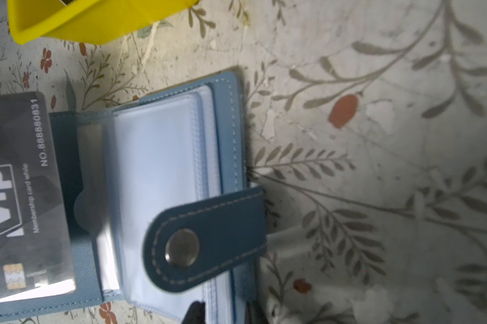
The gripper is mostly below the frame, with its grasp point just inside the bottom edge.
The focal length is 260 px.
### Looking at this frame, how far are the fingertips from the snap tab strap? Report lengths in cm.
The snap tab strap sits 3.9 cm from the gripper's fingertips.

